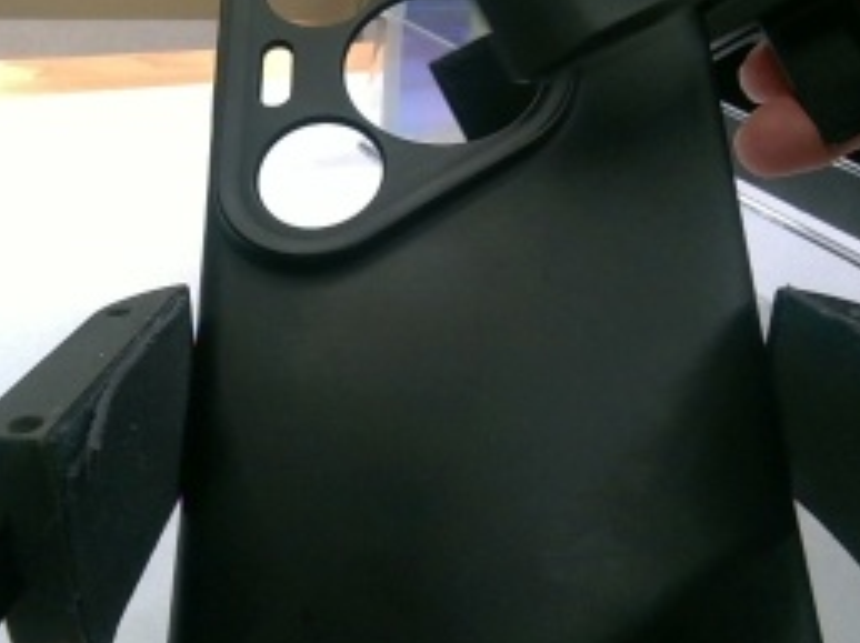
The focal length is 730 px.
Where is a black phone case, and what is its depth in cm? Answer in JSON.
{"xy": [488, 541], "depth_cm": 7.9}
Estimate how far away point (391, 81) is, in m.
0.372
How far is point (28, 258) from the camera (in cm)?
25.6
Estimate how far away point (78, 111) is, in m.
0.351
